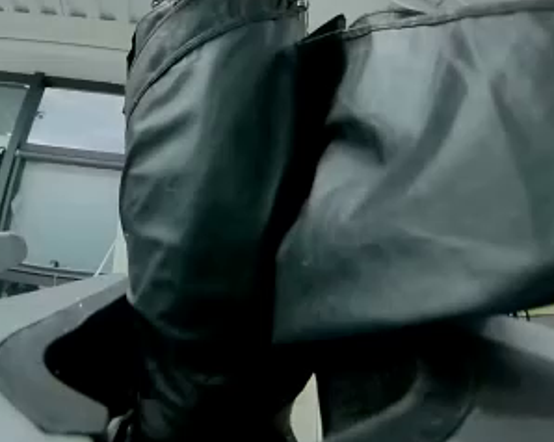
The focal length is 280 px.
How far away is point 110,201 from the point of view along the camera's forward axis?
178.0 cm

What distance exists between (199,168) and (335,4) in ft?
7.04

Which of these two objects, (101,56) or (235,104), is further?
(101,56)

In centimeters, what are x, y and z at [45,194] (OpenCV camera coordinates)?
(-160.4, -9.4, 158.3)

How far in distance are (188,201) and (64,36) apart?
2415 millimetres

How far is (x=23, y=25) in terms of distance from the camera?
1.23 metres

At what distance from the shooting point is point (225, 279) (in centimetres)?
7.7

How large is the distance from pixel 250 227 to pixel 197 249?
1.5 cm

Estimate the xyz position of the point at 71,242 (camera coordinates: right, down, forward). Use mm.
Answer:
(-1363, 221, 1641)

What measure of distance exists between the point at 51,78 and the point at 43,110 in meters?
0.30

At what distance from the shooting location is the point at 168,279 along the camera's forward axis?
0.243 feet

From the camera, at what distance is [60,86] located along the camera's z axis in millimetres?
1670

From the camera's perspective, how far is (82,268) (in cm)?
165.5

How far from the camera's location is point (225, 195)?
0.07m

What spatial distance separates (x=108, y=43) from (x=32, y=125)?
89.7 cm

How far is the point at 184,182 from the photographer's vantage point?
7.0cm

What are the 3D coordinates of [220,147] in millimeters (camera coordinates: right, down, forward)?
(-14, -18, 69)

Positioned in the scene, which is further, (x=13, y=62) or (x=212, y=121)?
(x=13, y=62)

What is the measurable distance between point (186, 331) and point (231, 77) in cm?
7.2

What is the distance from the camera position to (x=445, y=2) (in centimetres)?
366.3

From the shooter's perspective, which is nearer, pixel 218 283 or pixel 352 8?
pixel 218 283
